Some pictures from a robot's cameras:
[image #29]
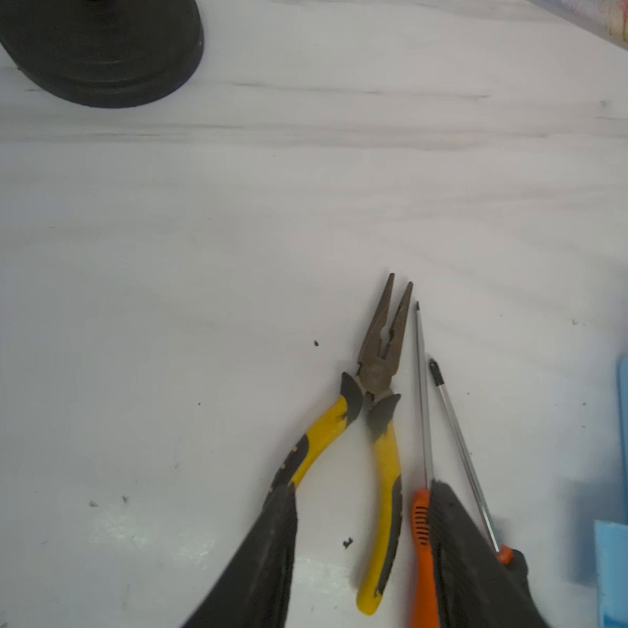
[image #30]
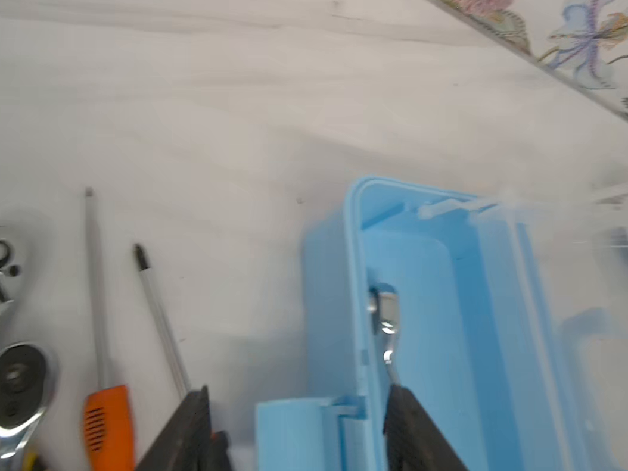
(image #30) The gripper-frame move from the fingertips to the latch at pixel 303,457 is 0.1 inches to the right, 4.2 inches down and 2.2 inches forward.
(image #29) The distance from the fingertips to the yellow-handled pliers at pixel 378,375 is 4.1 inches.
